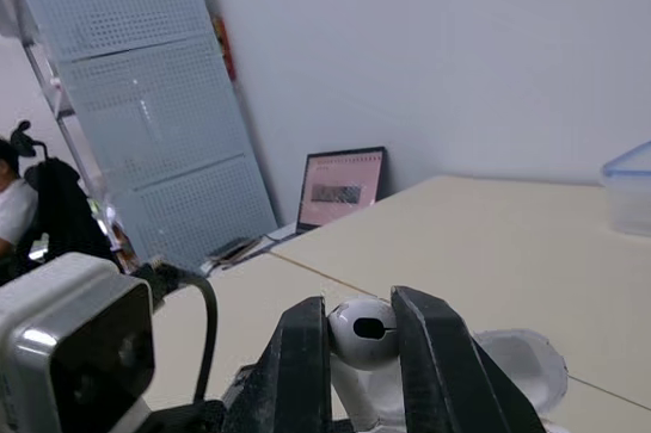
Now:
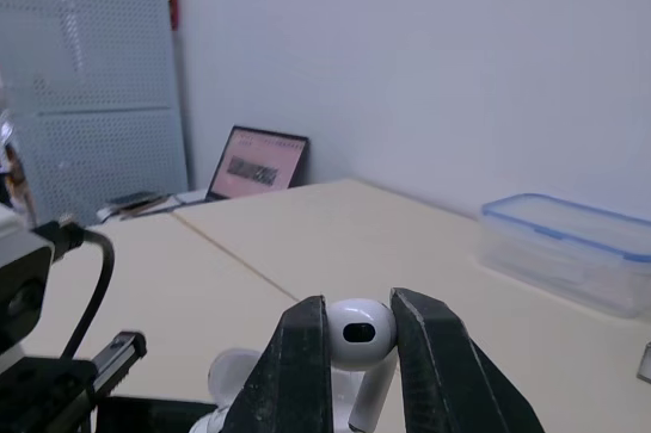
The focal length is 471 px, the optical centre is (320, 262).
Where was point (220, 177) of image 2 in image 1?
[305, 207]
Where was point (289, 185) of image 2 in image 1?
[376, 198]
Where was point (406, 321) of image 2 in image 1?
on the gripper
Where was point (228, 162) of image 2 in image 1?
[310, 191]
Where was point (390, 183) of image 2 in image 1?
[481, 170]
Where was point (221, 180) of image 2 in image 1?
[307, 210]
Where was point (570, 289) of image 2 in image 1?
out of view
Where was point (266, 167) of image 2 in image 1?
[348, 186]
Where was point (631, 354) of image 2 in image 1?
out of view
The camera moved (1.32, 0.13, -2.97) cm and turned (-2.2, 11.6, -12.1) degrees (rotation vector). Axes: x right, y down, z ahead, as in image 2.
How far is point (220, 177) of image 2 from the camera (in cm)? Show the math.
Match in image 1: (305, 207)
Lens distortion: small
With the camera's turn undone = (305, 207) rotated by (2.2, -11.6, 12.1) degrees = (222, 175)
Disparity in x = 222 - 220 = 2 px, too small to triangulate
Estimated depth ≈ 129.5 cm
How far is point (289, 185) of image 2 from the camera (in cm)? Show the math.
Match in image 1: (376, 198)
Lens distortion: small
With the camera's turn undone = (376, 198) rotated by (2.2, -11.6, 12.1) degrees = (295, 183)
Disparity in x = 295 - 289 = 6 px, too small to triangulate
Estimated depth ≈ 106.9 cm
